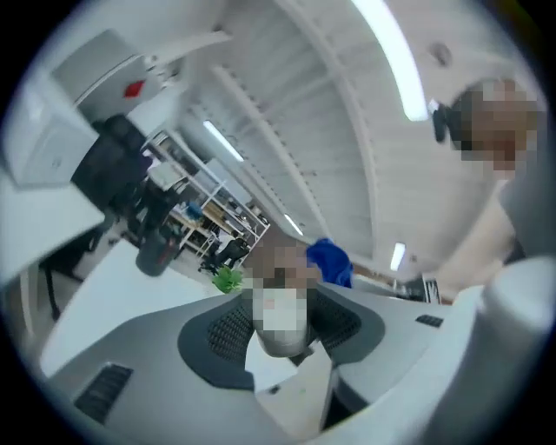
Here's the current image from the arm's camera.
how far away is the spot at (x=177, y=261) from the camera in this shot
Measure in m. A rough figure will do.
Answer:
2.0
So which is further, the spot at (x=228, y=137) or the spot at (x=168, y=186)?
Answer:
spot at (x=228, y=137)
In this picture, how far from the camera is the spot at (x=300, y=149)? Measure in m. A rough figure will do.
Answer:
2.2
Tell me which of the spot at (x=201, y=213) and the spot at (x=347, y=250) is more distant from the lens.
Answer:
spot at (x=347, y=250)
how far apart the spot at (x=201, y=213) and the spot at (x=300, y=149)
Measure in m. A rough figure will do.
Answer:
2.3
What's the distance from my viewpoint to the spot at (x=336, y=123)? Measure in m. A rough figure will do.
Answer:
1.5
